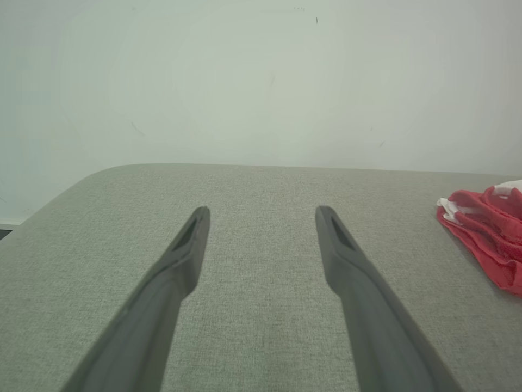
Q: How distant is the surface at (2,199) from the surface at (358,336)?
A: around 40.4 inches
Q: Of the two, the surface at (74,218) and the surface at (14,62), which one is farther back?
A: the surface at (14,62)
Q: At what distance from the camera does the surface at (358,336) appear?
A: around 2.6 inches
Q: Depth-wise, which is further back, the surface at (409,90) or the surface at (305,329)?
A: the surface at (409,90)
